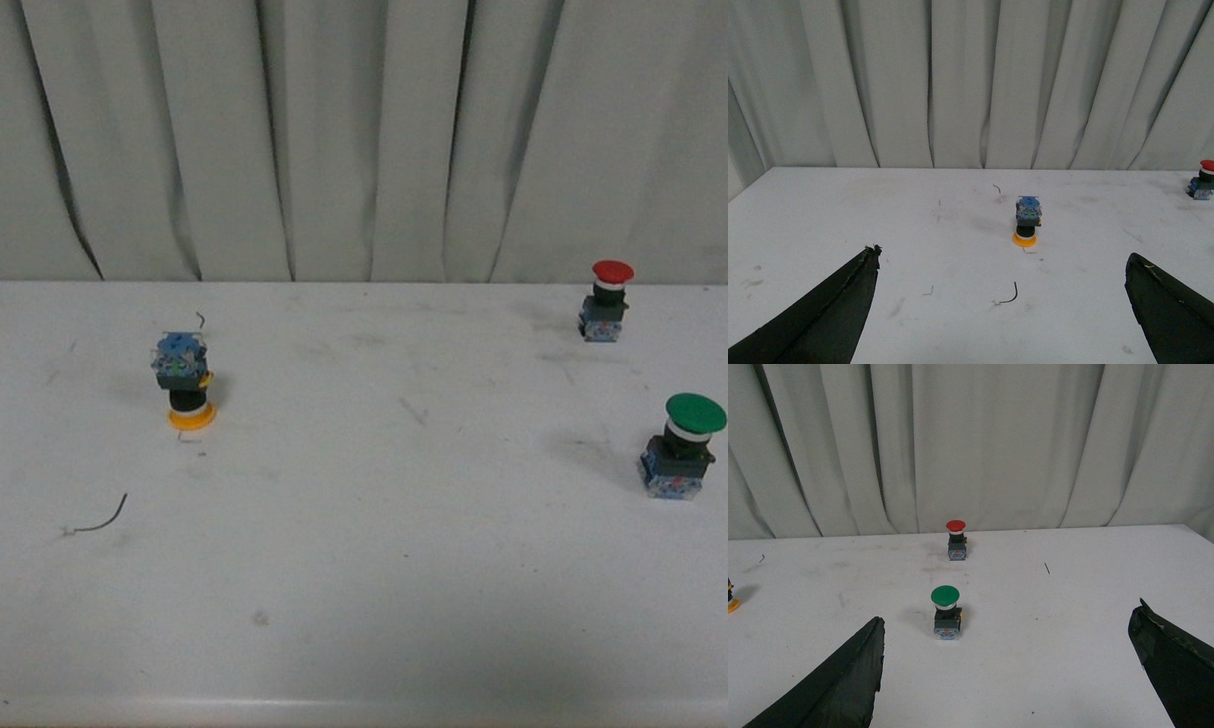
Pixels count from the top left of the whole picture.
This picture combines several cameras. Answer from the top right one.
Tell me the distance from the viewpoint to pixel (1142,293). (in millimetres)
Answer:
Roughly 91 millimetres.
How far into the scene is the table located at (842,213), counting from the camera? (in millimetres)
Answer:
Estimated at 549 millimetres.
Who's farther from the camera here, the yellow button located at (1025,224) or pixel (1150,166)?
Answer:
Pixel (1150,166) sits farther back.
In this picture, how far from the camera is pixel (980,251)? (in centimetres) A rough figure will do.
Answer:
The depth is 47 centimetres.
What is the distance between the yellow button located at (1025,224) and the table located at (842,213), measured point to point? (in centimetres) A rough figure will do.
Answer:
Somewhere around 33 centimetres.
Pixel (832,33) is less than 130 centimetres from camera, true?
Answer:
Yes
